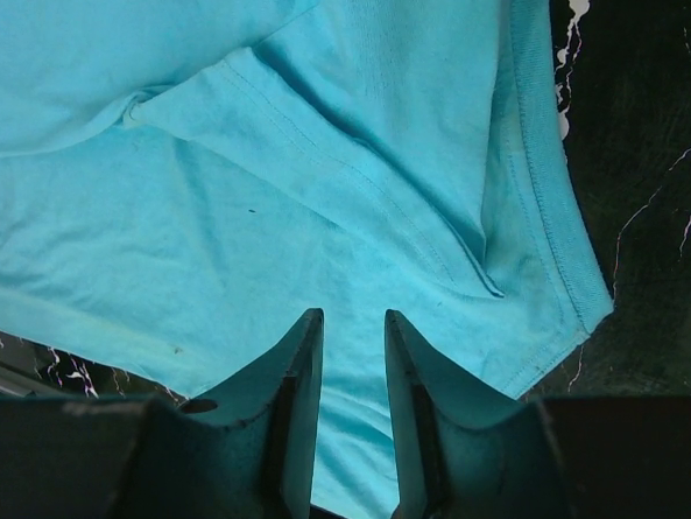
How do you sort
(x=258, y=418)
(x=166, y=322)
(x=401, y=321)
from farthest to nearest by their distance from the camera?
(x=166, y=322), (x=401, y=321), (x=258, y=418)

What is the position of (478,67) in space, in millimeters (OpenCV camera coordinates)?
(50, -73, 170)

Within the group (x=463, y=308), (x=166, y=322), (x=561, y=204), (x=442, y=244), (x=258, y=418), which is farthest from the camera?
(x=166, y=322)

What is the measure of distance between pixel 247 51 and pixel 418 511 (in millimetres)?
185

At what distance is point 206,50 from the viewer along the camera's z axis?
22.2 cm

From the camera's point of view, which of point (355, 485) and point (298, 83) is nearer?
point (298, 83)

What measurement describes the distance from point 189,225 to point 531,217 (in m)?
0.197

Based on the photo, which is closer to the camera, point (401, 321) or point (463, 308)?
point (401, 321)

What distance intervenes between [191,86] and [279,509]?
0.641ft

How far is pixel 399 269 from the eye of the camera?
23.9 cm

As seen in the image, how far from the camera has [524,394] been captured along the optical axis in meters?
0.248

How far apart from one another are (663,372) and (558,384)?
0.159 ft

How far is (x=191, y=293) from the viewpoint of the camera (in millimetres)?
310

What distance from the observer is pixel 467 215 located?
0.209m

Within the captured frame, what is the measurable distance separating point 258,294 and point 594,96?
207mm

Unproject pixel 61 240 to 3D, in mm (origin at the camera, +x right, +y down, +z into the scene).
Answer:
(-210, -14, 340)

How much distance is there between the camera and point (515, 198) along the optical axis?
0.203m

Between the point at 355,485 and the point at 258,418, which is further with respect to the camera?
the point at 355,485

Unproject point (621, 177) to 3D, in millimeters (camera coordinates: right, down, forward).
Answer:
(114, -34, 183)

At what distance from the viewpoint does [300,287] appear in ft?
0.886

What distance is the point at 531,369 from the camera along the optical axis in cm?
23.8

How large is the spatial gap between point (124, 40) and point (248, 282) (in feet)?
0.484

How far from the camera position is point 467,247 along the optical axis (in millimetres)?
208
